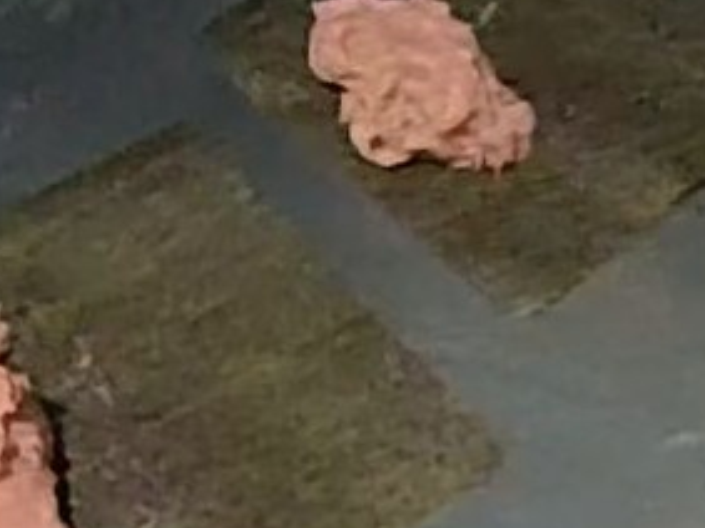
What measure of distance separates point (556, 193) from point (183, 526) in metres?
0.209

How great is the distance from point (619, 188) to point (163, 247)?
0.595 feet

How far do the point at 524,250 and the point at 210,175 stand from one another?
0.409 feet

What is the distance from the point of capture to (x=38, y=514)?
520mm

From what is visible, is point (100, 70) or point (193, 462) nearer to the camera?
point (193, 462)

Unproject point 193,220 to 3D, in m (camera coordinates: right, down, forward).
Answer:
(-0.060, -0.016, 0.620)

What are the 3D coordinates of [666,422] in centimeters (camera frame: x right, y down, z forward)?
(11.1, 5.6, 57.7)

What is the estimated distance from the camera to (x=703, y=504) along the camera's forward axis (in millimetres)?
557

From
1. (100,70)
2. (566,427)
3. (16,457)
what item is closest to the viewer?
(16,457)

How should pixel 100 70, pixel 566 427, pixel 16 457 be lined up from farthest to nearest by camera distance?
pixel 100 70
pixel 566 427
pixel 16 457

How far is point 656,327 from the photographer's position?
603 millimetres

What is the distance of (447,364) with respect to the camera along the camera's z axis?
583mm

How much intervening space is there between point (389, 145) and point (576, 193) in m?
0.077

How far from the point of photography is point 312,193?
0.637 m

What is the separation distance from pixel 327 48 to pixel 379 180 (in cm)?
5.7

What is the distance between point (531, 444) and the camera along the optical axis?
56.6cm

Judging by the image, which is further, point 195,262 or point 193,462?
point 195,262

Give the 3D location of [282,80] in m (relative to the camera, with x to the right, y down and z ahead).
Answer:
(-0.028, -0.075, 0.674)

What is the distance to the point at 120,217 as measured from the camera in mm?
620

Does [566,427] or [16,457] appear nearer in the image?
[16,457]

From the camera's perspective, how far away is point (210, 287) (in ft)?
1.970

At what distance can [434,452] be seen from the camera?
561 mm

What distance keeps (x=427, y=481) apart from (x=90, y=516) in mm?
112
